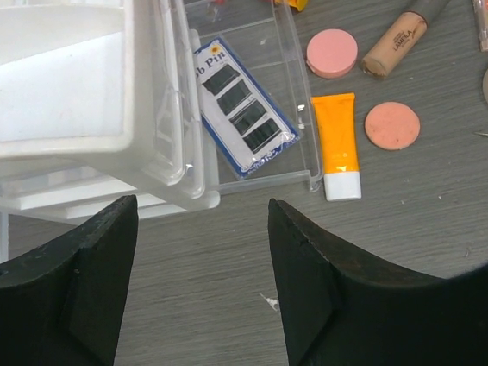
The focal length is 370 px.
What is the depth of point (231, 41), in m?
0.458
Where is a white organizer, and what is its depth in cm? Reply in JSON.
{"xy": [23, 109], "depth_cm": 26.2}
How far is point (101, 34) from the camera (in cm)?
25.8
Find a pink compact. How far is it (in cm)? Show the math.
Position in the image: (333, 46)
Edges: (332, 29), (332, 78)
Size in the image = 78 − 29 = 49 px
Actual size ≈ 5.7 cm
Depth = focal length × actual size / size in the image = 370 × 5.7 / 49 = 43.0 cm
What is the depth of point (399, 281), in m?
0.065
